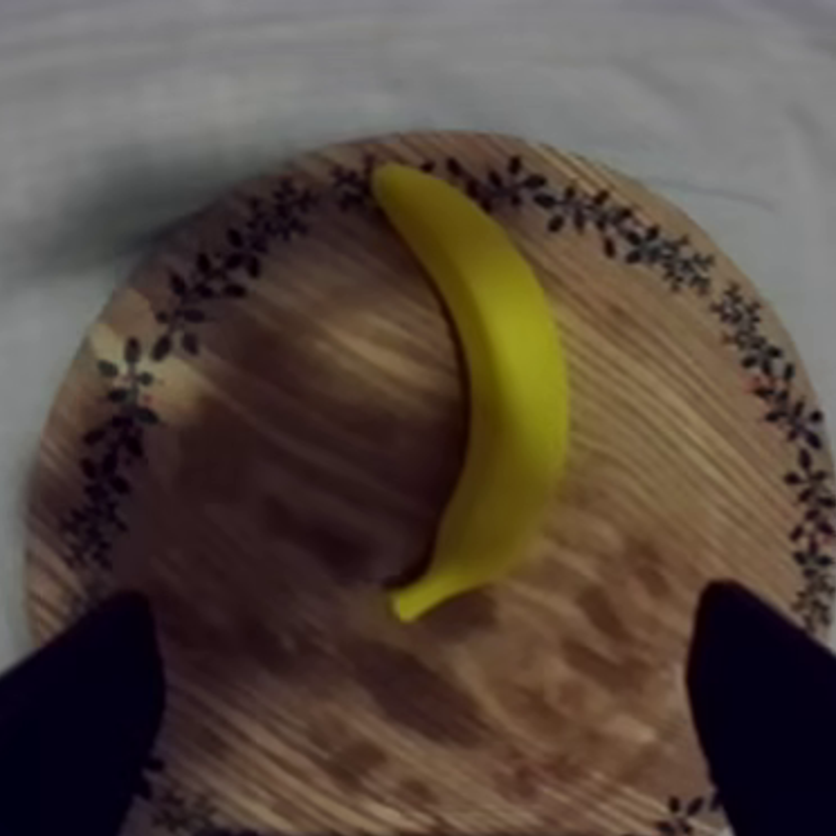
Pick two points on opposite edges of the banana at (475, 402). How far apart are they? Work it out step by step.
Physical size: about 12.8 cm
Opposite edges: (467, 195), (483, 586)
Size in pixels = sqrt((483 - 467)^2 + (586 - 195)^2) = 391 px
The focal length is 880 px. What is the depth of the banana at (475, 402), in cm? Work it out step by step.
Depth = focal length * physical size / size in pixels = 880 * 12.8 / 391 = 28.8 cm
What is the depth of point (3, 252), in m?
0.26
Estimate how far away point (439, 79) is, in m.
0.30
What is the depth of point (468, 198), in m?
0.30
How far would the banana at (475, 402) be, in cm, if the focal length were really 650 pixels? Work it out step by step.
Depth = focal length * physical size / size in pixels = 650 * 12.8 / 391 = 21.3 cm
